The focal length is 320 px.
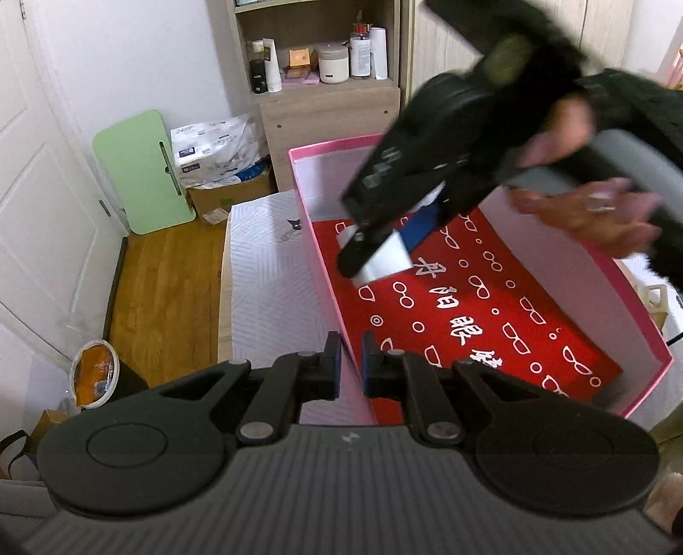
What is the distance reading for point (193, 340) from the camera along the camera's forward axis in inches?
41.04

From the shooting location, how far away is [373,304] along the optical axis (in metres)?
0.258

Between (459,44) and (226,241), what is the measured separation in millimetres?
971

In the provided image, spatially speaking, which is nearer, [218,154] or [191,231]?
[218,154]

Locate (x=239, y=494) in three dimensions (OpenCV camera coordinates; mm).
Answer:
(-18, 38, 43)

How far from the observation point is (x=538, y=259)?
10.41 inches

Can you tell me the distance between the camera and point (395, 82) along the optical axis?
0.954 metres

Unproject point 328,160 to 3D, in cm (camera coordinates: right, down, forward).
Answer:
(-1.5, -10.1, 29.0)

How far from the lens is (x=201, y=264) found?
1.249 meters

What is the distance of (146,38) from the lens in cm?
81.1

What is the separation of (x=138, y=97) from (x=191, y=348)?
1.027m

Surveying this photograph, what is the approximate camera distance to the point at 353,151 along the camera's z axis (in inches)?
11.43

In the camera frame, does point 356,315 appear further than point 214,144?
No

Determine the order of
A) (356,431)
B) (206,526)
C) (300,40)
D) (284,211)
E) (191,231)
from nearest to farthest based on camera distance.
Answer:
1. (206,526)
2. (356,431)
3. (284,211)
4. (300,40)
5. (191,231)

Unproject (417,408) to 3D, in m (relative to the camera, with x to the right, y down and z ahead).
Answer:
(0.016, 0.031, 0.067)

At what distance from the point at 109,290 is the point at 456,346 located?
1427mm

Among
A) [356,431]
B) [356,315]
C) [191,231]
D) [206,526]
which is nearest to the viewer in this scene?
[206,526]

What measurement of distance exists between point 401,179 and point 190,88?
1325 millimetres

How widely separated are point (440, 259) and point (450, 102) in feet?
0.672

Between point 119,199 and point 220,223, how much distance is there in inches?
21.45

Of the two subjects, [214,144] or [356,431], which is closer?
[356,431]

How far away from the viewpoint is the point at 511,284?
265mm

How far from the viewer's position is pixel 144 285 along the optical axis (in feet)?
3.925
